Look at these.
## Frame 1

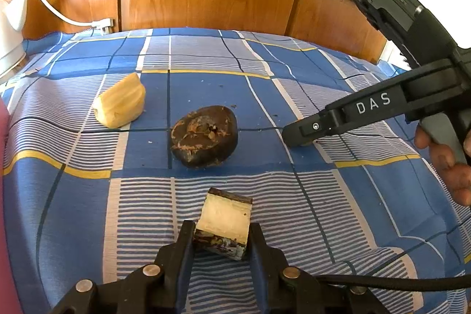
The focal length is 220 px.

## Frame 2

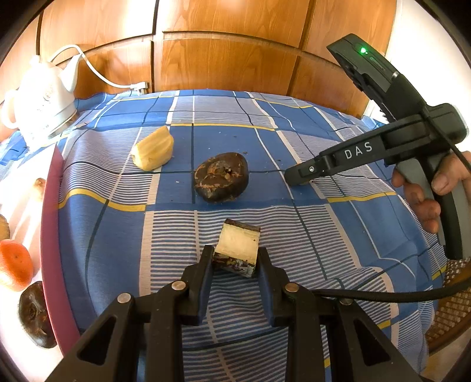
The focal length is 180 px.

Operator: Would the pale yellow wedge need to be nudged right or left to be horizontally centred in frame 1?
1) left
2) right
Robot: 2
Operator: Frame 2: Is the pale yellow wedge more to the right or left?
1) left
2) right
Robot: 1
